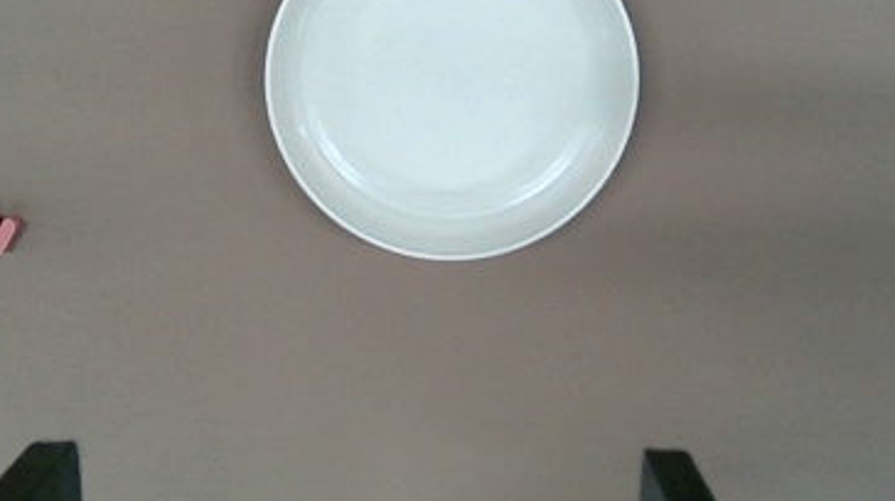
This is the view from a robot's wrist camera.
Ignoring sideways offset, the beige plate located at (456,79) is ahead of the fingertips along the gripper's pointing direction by 0.370m.
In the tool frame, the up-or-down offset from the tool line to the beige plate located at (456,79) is 0.042m up.
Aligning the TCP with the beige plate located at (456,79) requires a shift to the right.
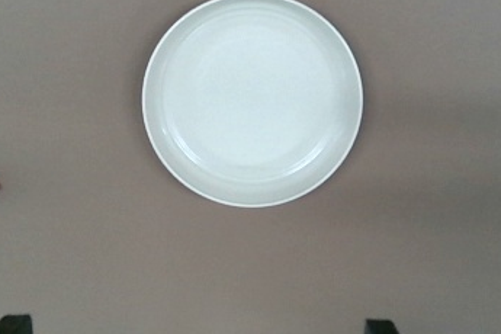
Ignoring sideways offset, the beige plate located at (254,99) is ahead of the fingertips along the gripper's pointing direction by 0.370m.
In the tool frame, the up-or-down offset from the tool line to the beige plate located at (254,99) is 0.043m up.
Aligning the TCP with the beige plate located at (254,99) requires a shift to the right.
